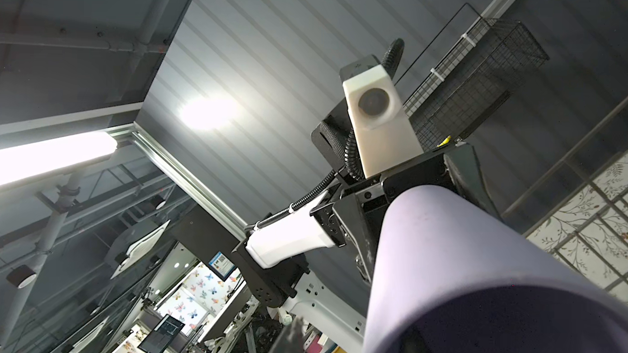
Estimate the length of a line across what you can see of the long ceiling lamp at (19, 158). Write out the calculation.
Real size ≈ 6.6 cm
Endpoints: (16, 146), (26, 179)
Apparent size = √((26 - 16)² + (179 - 146)²) = 34 px
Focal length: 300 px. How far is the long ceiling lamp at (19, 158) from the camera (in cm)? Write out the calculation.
Depth = focal length · real size / apparent size = 300 · 6.6 / 34 = 58.2 cm
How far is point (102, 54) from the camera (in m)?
2.441
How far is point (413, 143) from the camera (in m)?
0.232
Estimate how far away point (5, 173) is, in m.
0.566
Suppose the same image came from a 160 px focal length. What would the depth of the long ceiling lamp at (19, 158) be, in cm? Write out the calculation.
Depth = focal length · real size / apparent size = 160 · 6.6 / 34 = 31.1 cm
